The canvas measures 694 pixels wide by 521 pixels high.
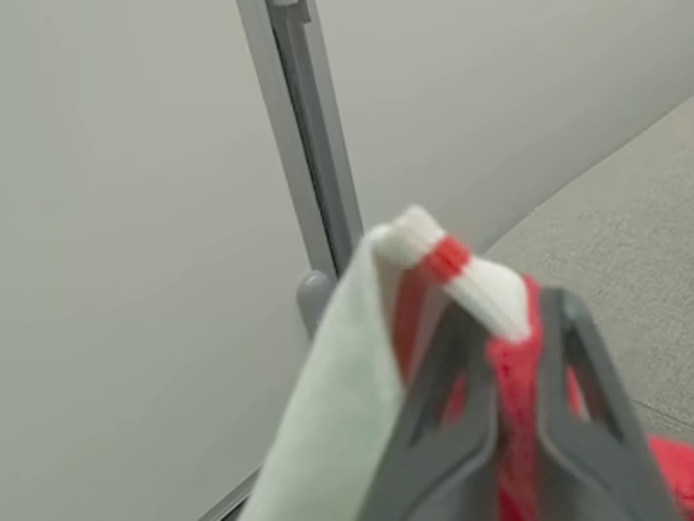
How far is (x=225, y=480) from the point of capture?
840 mm

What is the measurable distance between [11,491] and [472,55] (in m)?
0.59

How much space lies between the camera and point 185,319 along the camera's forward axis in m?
0.76

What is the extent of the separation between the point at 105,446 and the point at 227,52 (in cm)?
33.6

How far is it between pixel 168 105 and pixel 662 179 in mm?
388

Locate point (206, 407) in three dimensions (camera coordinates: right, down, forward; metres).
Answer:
(-0.122, 0.132, 0.801)

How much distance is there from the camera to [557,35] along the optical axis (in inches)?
39.36

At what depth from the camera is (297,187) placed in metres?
0.80

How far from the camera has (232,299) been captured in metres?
0.79

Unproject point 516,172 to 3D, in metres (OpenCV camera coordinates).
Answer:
(0.209, -0.111, 1.024)

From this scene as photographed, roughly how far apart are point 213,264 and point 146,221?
7.7cm

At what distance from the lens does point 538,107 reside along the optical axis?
3.325 ft

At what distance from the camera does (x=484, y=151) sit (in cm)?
96.9

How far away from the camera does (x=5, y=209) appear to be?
0.63m

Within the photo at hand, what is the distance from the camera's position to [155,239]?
2.351 feet

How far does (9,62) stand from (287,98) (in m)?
0.23

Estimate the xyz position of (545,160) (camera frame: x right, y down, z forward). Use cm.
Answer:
(25.5, -13.1, 105.8)
